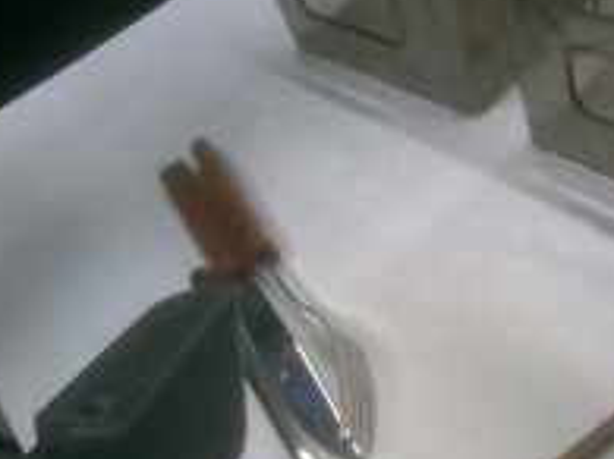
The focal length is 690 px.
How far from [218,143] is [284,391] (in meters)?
0.17

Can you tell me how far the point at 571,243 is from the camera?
24.9 centimetres

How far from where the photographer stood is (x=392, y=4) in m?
0.31

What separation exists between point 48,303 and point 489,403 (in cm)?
22.2

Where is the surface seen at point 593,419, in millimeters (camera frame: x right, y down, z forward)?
(90, 60, 201)

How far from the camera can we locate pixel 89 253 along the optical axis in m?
0.36

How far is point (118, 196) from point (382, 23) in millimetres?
167

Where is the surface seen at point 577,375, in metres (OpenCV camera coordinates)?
(0.089, 0.048, 0.213)

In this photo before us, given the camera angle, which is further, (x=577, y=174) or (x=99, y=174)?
(x=99, y=174)

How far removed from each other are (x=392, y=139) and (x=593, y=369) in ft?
0.52

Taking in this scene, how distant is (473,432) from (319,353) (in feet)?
0.23

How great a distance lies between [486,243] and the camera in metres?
0.27

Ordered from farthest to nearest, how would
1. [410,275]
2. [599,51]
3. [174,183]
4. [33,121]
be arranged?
1. [33,121]
2. [174,183]
3. [410,275]
4. [599,51]

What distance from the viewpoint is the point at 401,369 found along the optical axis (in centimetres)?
24.3

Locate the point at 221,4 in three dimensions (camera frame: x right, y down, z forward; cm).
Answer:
(-5.5, -15.4, 49.7)

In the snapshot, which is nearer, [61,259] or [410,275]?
[410,275]

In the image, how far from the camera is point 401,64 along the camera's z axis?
1.105 ft

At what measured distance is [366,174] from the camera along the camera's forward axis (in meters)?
0.32

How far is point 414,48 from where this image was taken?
0.32m

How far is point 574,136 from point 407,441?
0.14 meters

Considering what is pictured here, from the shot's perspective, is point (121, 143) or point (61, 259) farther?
point (121, 143)

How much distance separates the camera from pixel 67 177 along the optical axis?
1.364ft

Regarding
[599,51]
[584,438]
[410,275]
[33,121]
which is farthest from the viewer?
[33,121]
